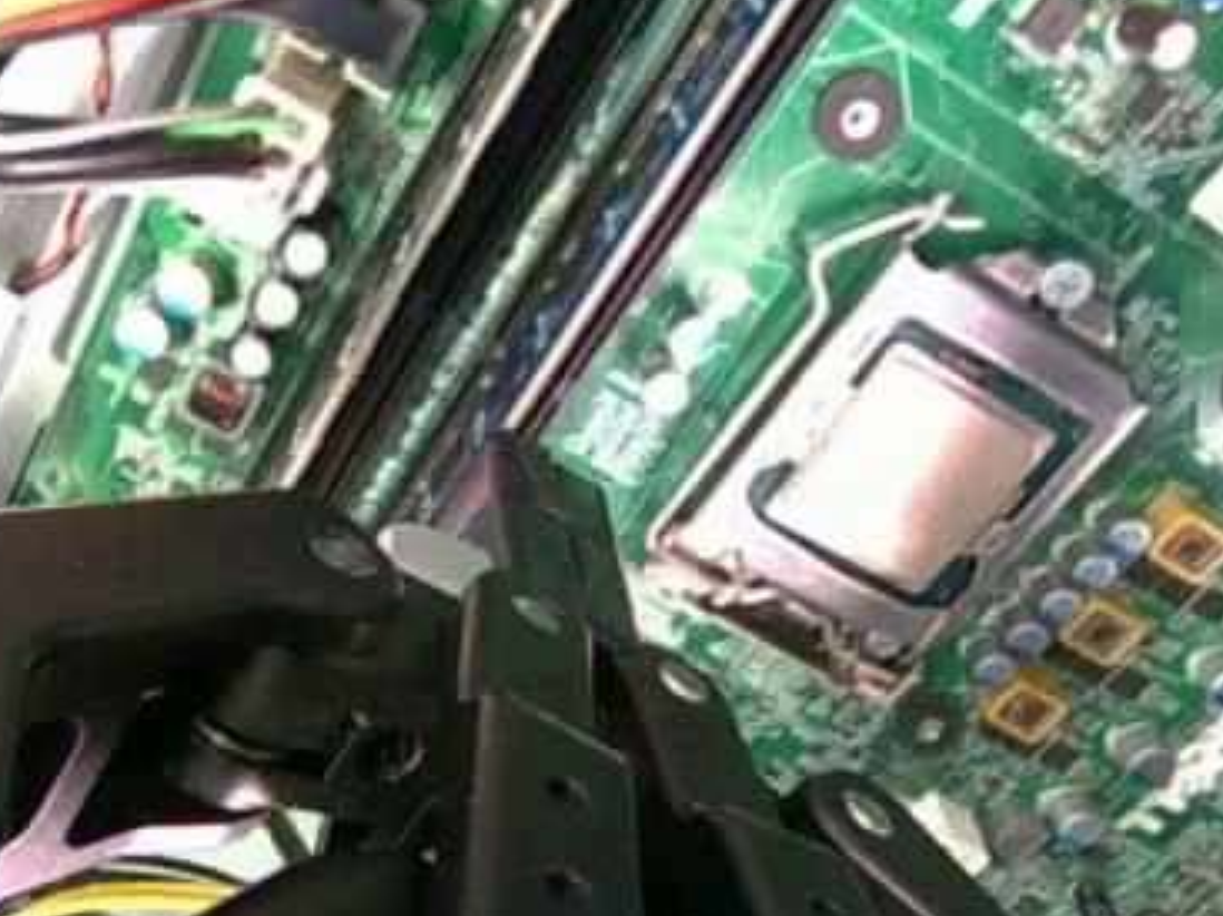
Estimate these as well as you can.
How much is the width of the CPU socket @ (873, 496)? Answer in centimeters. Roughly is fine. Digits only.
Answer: 7
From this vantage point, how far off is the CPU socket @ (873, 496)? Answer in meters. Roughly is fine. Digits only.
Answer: 0.20
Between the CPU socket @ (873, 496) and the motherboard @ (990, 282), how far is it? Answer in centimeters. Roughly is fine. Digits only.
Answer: 4
